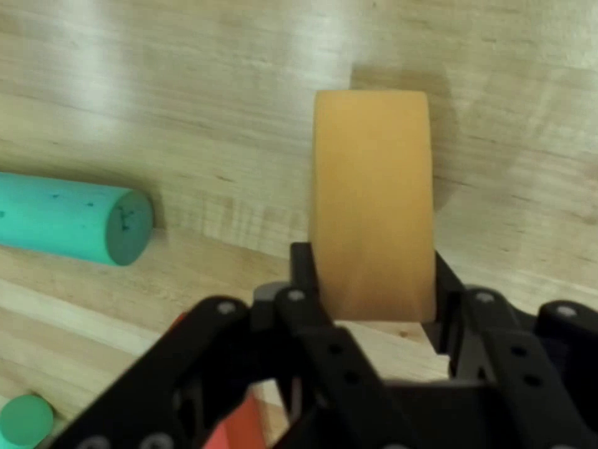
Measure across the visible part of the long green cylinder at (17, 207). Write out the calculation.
Physical size: about 3.7 cm
Opposite edges: (11, 247), (22, 174)
Size in pixels = sqrt((22 - 11)^2 + (247 - 174)^2) = 74 px
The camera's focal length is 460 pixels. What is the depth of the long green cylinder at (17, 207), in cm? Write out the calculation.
Depth = focal length * physical size / size in pixels = 460 * 3.7 / 74 = 23.0 cm
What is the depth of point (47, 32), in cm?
21.1
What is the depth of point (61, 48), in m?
0.21
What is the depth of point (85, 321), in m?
0.30
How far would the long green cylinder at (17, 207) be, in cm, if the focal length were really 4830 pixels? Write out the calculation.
Depth = focal length * physical size / size in pixels = 4830 * 3.7 / 74 = 241.5 cm
